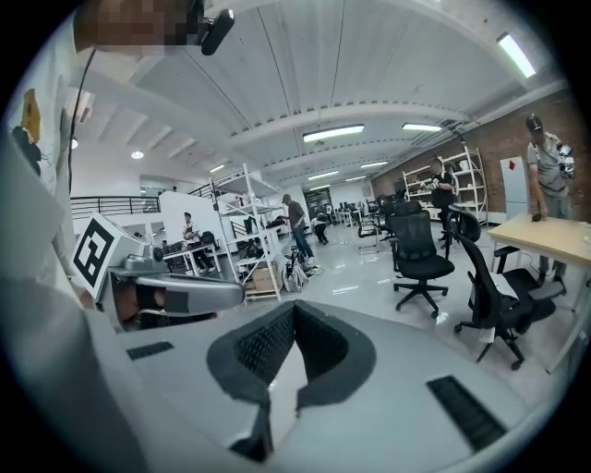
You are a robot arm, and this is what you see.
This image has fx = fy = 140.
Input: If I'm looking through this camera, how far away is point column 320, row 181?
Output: Approx. 5.51 metres
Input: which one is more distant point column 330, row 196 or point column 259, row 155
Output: Point column 330, row 196
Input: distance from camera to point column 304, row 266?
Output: Approx. 2.72 metres
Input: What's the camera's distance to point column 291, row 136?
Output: Approx. 2.75 metres
